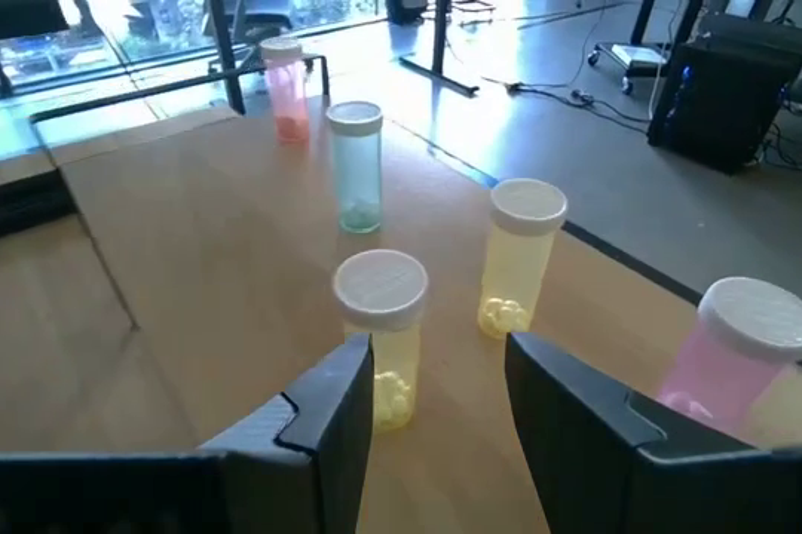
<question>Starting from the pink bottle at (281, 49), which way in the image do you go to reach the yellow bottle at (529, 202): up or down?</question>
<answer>down</answer>
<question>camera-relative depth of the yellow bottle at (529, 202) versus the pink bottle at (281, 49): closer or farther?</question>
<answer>closer</answer>
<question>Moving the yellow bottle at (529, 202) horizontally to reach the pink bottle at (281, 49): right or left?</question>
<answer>left</answer>
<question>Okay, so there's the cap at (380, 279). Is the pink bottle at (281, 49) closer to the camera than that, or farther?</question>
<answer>farther</answer>
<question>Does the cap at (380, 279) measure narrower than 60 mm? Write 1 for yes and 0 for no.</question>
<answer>1</answer>
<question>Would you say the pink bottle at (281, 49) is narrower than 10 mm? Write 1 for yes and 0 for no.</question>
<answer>0</answer>
